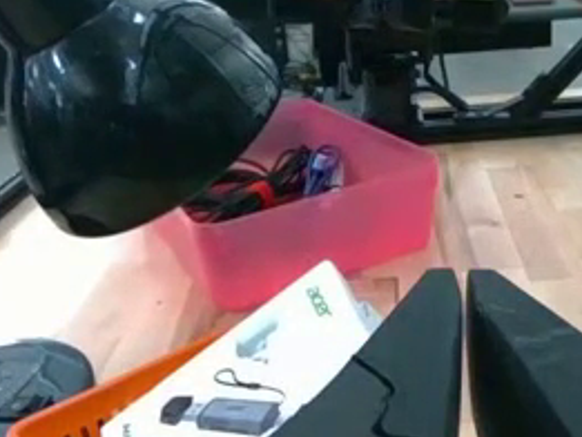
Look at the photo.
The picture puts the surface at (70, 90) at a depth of 30.6 cm.
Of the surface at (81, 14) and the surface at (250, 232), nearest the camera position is the surface at (81, 14).
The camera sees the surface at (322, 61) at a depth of 70.3 cm.
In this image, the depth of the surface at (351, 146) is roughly 58.8 cm.
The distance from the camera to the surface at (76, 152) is 31.3 cm.
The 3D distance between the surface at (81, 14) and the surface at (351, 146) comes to 31.9 cm.
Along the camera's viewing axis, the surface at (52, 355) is 41.7 cm out.
